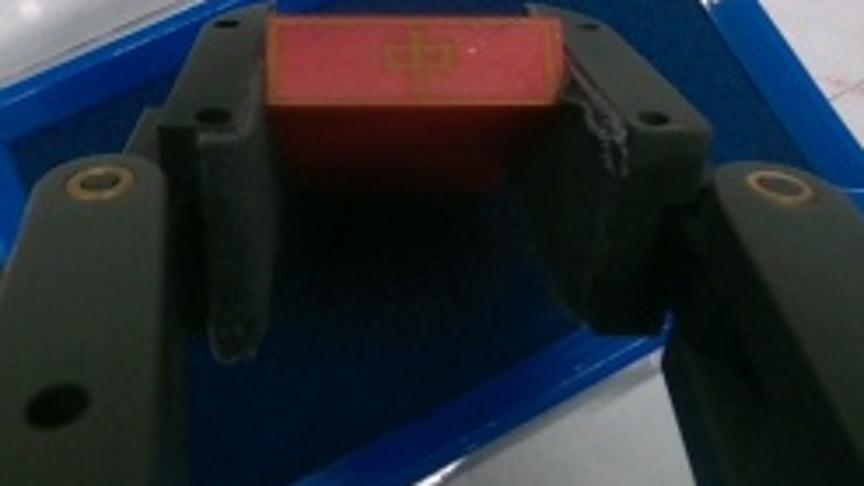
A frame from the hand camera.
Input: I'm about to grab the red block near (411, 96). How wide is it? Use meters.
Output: 0.035 meters.
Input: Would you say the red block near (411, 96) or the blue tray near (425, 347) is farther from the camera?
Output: The blue tray.
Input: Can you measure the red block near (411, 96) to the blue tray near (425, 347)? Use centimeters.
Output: 4.2 centimeters.
